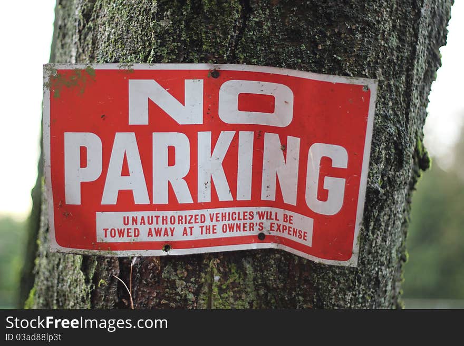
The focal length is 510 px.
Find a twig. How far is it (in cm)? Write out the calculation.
Position in the image: (127, 290)
Endpoints: (113, 274), (133, 309)
Apparent size = sqrt((133 - 113)**2 + (309 - 274)**2) = 40 px
Physical size ~ 6.0 cm
Distance = focal length * physical size / apparent size = 510 * 6.0 / 40 = 76.5 cm
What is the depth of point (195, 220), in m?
0.749
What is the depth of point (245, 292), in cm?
75.0
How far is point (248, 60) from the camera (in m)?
0.732
